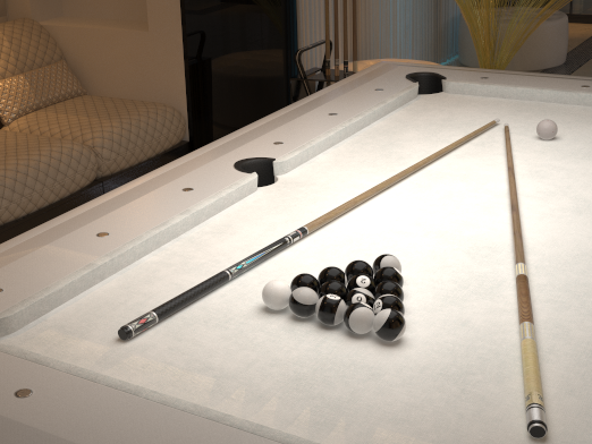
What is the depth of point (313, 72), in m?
4.878
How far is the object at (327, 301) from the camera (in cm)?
188.8
